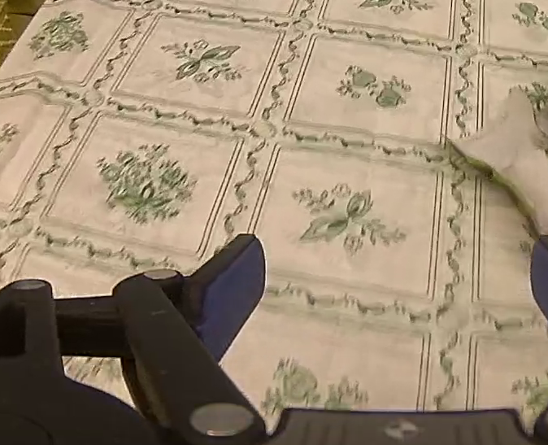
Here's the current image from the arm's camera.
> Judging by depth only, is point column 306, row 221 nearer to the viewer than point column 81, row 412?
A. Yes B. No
B
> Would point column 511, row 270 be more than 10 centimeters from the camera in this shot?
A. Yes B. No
A
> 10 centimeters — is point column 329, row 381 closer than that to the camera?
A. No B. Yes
A
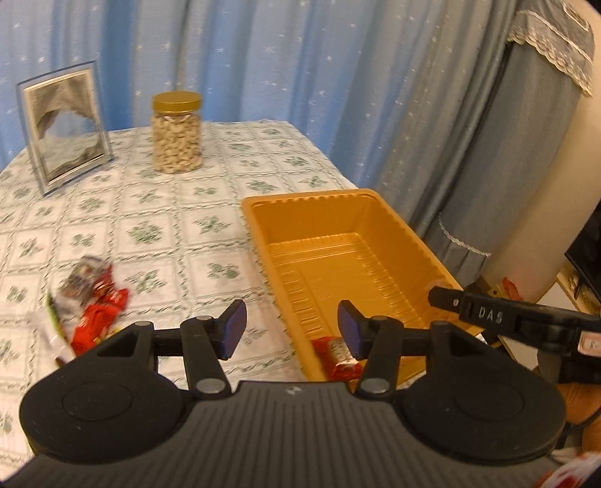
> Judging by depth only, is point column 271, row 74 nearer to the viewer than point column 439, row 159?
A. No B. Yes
B
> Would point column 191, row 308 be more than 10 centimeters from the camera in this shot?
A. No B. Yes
B
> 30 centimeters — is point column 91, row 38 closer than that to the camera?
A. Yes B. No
B
